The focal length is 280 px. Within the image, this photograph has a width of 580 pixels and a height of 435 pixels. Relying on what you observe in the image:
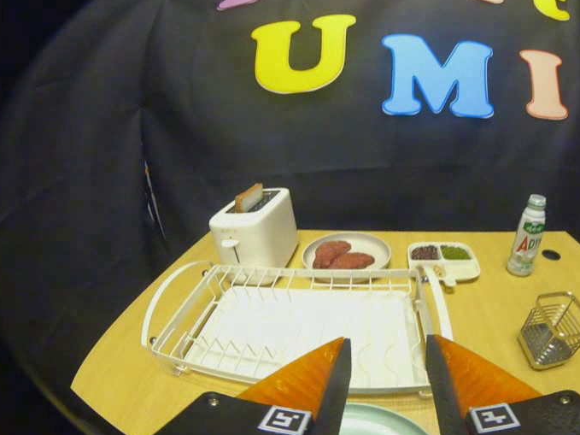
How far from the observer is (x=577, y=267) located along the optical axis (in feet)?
1.227

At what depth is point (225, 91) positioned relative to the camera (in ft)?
2.622

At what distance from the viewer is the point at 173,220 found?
0.992 metres

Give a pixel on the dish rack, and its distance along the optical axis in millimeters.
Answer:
(290,323), 433 millimeters

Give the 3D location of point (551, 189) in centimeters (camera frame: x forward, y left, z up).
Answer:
(63.0, -85.1, 13.1)

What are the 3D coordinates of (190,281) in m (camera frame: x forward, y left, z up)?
(0.607, 0.239, -0.158)

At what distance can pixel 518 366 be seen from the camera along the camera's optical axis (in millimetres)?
228

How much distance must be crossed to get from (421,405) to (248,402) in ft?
0.937

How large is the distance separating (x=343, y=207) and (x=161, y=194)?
0.676m

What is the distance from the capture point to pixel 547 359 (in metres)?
0.198

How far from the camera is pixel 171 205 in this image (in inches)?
38.41

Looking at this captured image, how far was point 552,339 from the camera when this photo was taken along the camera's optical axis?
206 millimetres

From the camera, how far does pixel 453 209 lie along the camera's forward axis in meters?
0.762

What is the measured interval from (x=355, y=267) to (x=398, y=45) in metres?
0.728

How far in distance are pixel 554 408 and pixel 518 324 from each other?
412 millimetres

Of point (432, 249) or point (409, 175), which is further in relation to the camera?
point (409, 175)

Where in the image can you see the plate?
(384,434)

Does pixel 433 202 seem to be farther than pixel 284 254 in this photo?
Yes
